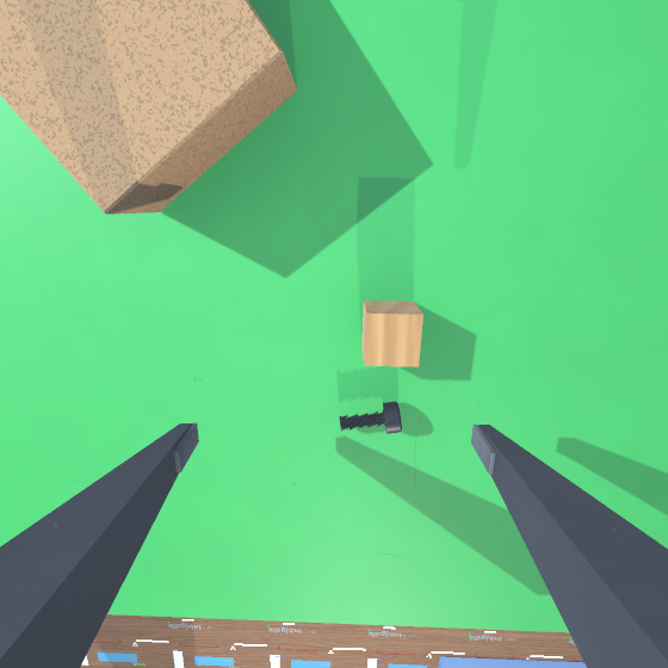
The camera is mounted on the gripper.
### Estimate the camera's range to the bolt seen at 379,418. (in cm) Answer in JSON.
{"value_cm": 19.8}

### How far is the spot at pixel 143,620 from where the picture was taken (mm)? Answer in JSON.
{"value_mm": 1414}

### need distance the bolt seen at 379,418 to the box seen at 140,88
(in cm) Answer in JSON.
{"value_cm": 16.1}

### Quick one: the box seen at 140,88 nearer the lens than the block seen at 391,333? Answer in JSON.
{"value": true}

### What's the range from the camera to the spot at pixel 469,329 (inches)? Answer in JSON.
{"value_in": 7.6}

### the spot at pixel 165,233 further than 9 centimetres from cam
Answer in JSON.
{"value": true}

